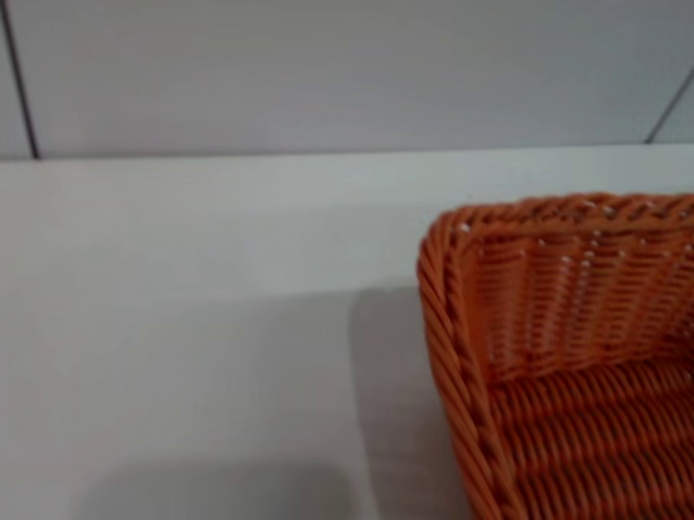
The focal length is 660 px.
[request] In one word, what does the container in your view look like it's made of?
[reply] Wicker
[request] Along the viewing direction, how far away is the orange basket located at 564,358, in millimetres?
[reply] approximately 328 millimetres
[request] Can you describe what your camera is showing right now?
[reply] An orange woven basket sits at the right, partly cut off by the edge of the view, and the part of its inside I can see looks empty. The rest of the pale surface is bare apart from some soft shadows. Behind it is a light grey wall or backing with dark seams.
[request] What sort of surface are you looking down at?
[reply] It's a plain, smooth, whitish surface, like a tabletop or counter.
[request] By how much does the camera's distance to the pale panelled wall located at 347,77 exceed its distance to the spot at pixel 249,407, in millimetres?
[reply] approximately 84 millimetres
